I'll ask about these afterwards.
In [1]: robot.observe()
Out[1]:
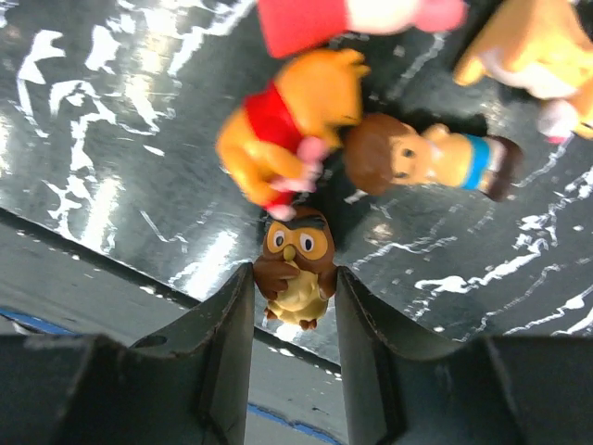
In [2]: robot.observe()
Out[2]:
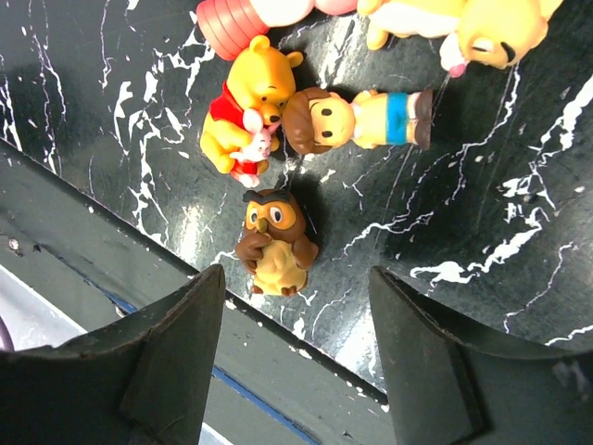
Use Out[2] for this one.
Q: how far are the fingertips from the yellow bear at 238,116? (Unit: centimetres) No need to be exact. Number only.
7
